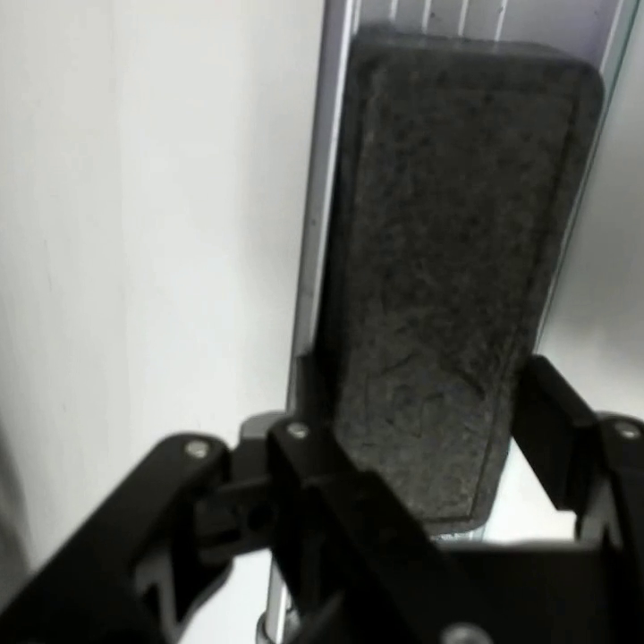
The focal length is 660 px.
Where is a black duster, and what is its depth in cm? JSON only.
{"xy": [450, 259], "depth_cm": 14.4}
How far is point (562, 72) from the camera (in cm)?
13.0
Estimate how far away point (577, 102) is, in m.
0.13
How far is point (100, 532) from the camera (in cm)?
9.5
